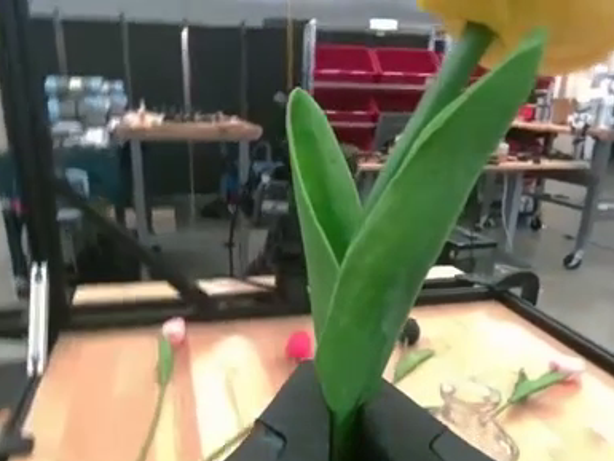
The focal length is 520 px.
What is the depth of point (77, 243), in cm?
280.8
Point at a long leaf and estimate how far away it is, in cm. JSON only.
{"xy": [410, 220], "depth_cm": 8.0}
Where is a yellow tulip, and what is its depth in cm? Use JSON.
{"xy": [592, 26], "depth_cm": 8.7}
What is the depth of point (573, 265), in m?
3.725
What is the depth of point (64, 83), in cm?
247.9
